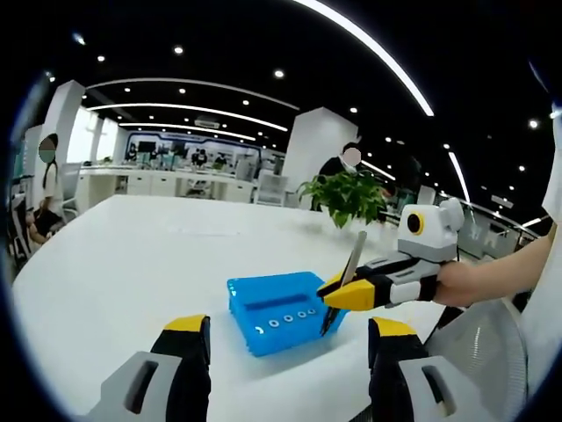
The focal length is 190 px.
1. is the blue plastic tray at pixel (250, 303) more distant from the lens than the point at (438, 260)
yep
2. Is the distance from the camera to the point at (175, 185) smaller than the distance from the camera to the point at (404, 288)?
nope
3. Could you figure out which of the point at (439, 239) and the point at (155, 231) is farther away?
the point at (155, 231)
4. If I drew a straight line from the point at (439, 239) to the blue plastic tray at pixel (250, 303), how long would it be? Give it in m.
0.290 metres
